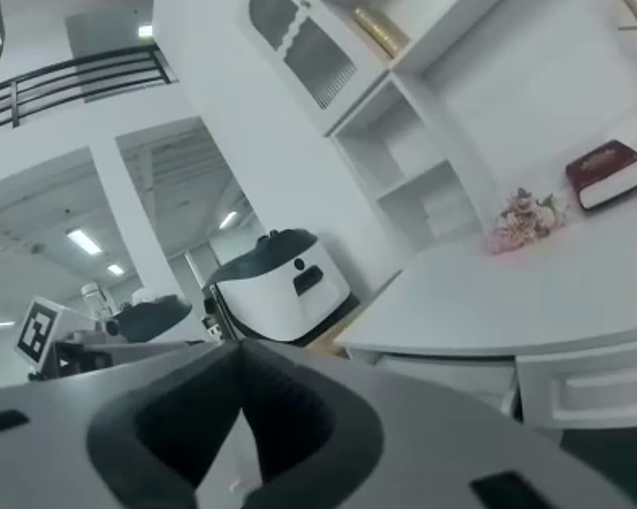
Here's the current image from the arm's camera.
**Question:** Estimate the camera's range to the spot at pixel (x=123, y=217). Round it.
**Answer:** 124 centimetres

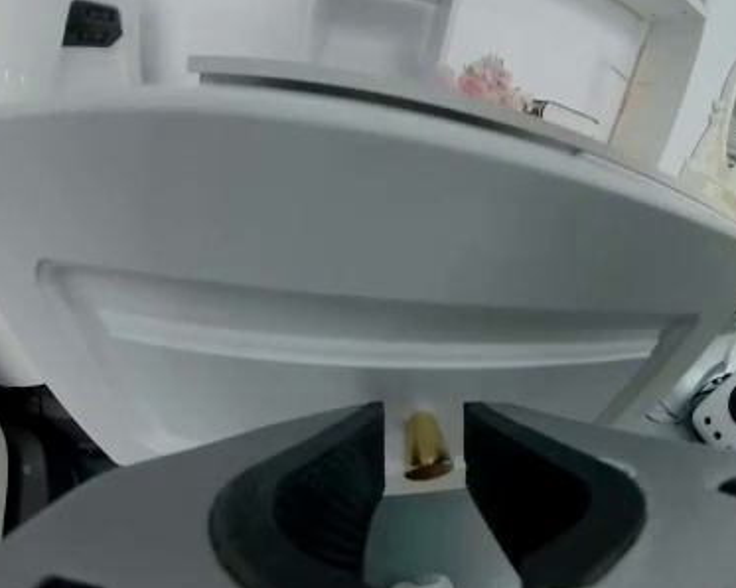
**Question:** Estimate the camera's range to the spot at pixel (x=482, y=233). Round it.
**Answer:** 9 centimetres

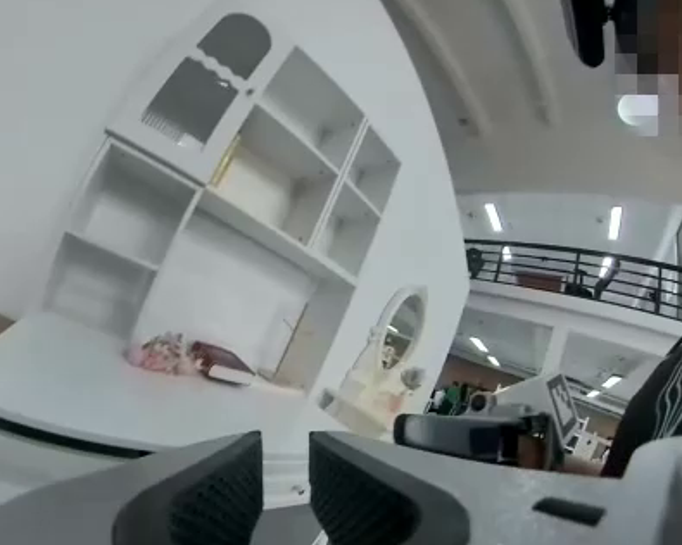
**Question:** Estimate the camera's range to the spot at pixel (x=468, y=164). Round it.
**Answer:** 544 centimetres

